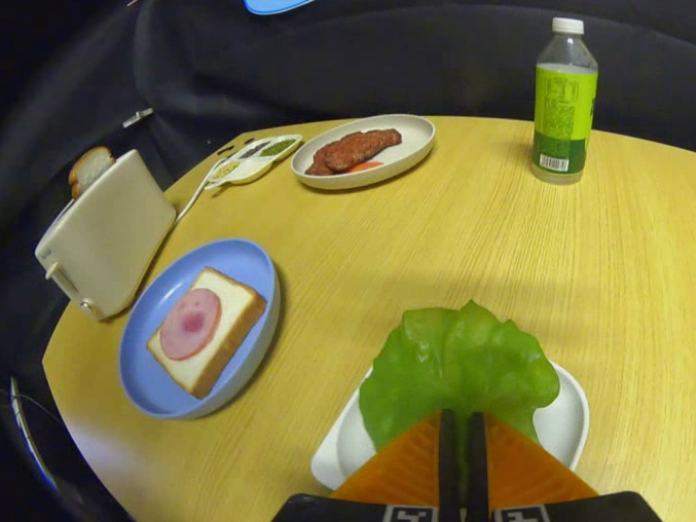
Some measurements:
Prompt: camera to pixel 309,350 distance pls
Response: About 10.0 in from the camera.

Prompt: Tell me the distance from the viewpoint to pixel 600,54.
Response: Roughly 12.8 in.

Prompt: Taking depth into account, what's the distance between pixel 304,473 and pixel 600,54?
Response: 27.3 in

Prompt: Pixel 266,169 is less than 35 in from camera, true? Answer yes or no.
Response: Yes.

Prompt: Estimate the camera's range to pixel 372,488.
Response: It's roughly 3.1 in from the lens.

